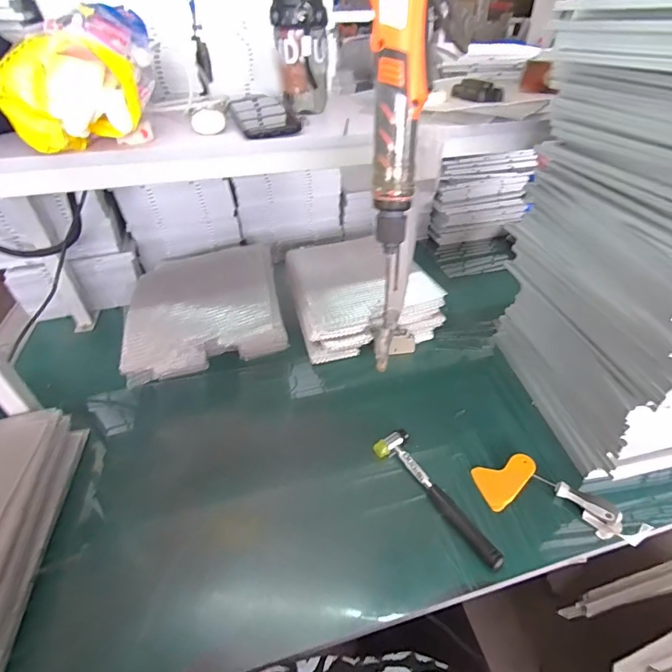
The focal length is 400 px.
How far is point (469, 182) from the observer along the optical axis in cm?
111.8

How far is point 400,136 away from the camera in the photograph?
31.2cm

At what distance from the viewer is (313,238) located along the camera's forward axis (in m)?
1.166

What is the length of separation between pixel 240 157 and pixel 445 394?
0.784m

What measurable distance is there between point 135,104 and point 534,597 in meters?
1.430

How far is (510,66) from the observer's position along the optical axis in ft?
3.043

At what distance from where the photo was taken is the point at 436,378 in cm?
109.5

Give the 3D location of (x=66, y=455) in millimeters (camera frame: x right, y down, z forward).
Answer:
(-428, 189, 673)

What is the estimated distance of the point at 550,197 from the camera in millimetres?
583

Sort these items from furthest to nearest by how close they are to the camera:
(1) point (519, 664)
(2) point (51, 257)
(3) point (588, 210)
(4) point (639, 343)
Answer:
1. (1) point (519, 664)
2. (2) point (51, 257)
3. (3) point (588, 210)
4. (4) point (639, 343)

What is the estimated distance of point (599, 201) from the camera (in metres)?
0.496

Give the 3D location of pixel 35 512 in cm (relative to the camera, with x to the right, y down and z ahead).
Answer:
(-41.3, 24.2, 58.8)

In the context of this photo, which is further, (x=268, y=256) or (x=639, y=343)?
(x=268, y=256)

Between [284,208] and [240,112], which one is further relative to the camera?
[284,208]

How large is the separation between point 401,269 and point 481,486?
0.410 m

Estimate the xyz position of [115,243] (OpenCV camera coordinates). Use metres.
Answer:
(-0.510, -0.218, 0.953)

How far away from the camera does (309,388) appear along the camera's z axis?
149.0cm

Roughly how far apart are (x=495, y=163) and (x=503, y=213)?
15.4 centimetres

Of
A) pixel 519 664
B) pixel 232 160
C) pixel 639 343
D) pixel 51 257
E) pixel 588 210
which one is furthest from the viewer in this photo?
pixel 519 664

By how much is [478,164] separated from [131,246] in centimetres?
94.6

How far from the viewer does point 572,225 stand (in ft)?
1.784

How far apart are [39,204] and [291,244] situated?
0.576 m

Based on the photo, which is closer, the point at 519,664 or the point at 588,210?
the point at 588,210
